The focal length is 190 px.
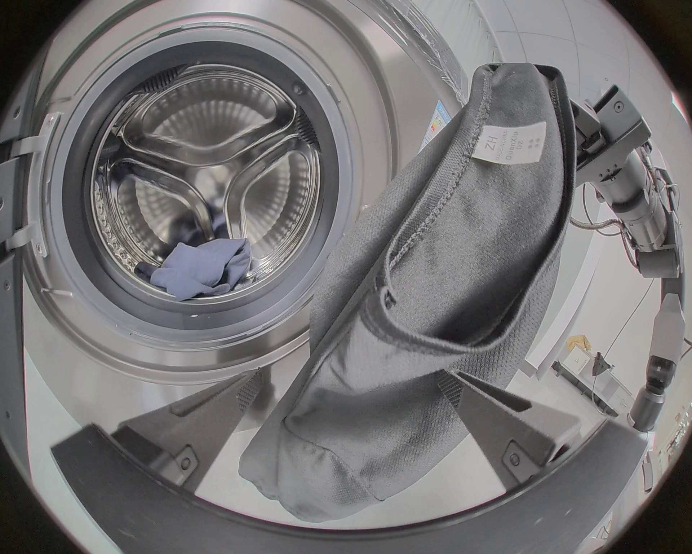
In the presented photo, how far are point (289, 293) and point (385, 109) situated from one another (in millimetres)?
255

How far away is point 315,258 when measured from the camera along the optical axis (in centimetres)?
23.0

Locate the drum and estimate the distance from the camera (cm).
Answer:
(202, 166), 28.9 cm

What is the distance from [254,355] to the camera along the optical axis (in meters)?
0.252

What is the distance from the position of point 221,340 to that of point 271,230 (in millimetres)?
363

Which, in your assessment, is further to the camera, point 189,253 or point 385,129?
point 189,253

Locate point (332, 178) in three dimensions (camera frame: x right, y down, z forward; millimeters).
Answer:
(-16, -112, 197)

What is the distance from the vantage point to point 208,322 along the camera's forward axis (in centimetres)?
20.9

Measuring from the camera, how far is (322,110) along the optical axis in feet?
0.461

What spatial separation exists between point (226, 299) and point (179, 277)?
0.076m

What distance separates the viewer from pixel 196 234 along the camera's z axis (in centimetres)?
36.2

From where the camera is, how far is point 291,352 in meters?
0.280

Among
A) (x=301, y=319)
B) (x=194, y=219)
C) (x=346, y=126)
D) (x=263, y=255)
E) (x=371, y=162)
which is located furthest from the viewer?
(x=263, y=255)

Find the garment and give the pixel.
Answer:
(433,288)

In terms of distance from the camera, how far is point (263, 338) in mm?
248

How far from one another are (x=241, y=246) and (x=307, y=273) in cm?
21.5

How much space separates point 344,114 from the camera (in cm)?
15.6

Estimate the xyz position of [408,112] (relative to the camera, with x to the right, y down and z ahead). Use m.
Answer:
(0.078, -0.206, 0.180)

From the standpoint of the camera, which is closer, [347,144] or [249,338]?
[347,144]
